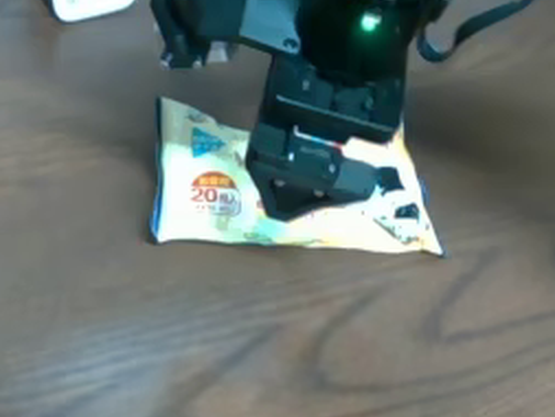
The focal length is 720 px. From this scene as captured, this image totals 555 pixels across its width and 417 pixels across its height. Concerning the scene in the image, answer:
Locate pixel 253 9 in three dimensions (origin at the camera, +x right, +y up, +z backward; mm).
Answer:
(-14, 101, -375)

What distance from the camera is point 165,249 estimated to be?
510 millimetres

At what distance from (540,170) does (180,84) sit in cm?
31.4

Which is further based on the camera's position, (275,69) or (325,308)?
(325,308)

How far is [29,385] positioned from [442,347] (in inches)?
10.84

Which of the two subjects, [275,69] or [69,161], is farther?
[69,161]

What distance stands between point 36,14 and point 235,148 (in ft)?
0.86

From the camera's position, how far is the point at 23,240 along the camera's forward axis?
0.49 m

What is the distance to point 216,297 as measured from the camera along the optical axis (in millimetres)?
491

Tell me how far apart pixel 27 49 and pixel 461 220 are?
0.40 m

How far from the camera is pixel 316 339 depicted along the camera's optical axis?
486mm

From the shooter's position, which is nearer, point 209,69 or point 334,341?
point 334,341

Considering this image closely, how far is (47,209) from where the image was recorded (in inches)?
20.08

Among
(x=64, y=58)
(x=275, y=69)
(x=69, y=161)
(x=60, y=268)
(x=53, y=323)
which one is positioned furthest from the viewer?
(x=64, y=58)

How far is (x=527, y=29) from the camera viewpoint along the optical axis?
805 mm

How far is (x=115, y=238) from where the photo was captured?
506mm

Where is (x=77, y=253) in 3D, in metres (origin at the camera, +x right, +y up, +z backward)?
(-0.142, -0.032, -0.490)

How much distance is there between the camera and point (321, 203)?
40.9 cm

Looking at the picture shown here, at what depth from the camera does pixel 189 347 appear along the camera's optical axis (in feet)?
1.51

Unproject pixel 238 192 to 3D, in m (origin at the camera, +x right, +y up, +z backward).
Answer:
(-0.032, 0.012, -0.543)

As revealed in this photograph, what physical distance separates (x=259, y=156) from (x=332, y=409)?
177 mm

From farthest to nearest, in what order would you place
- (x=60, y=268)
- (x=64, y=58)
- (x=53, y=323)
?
(x=64, y=58) → (x=60, y=268) → (x=53, y=323)

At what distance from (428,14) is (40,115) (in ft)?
1.13
